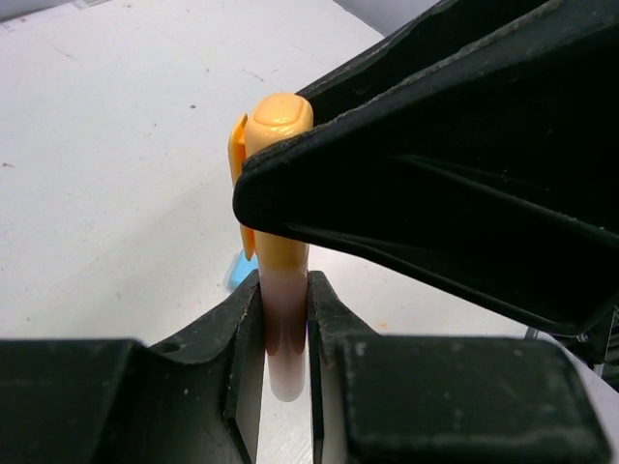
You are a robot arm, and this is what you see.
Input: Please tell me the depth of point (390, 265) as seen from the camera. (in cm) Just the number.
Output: 8.4
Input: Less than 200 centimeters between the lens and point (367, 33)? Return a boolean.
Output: true
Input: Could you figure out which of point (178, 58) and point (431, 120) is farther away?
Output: point (178, 58)
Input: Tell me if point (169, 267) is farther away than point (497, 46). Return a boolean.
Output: true
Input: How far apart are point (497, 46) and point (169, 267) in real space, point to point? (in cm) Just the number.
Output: 34.9
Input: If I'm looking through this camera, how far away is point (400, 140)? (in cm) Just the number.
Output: 6.7
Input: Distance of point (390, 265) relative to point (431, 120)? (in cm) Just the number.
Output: 3.3
